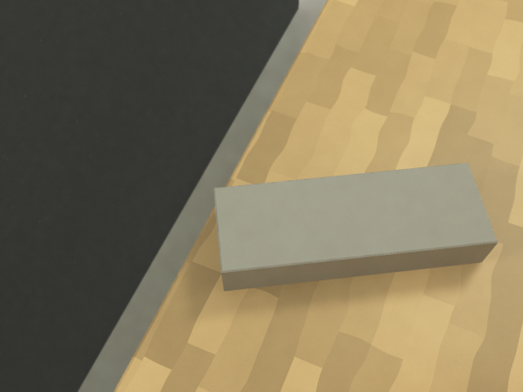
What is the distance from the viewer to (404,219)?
1.144ft

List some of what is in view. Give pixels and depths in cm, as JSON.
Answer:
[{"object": "block", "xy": [350, 226], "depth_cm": 34.6}]

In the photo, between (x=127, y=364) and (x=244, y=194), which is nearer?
(x=244, y=194)

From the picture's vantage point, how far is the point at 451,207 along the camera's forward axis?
353mm

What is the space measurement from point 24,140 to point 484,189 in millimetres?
546

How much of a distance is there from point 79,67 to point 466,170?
1.844 ft

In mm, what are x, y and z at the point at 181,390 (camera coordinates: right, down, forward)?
(-46, 112, 325)

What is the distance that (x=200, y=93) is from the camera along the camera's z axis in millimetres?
1199

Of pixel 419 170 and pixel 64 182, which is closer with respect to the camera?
pixel 419 170

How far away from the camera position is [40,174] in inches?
29.78

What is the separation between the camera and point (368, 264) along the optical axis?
13.63 inches

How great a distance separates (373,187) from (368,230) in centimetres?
3.2

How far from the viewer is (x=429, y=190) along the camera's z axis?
359 millimetres

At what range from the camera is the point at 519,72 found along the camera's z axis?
1.485ft

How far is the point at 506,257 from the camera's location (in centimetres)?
36.9

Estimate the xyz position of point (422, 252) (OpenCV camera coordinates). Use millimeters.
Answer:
(97, 34, 341)

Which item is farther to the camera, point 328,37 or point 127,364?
point 127,364

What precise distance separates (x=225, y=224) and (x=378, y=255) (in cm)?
9.4
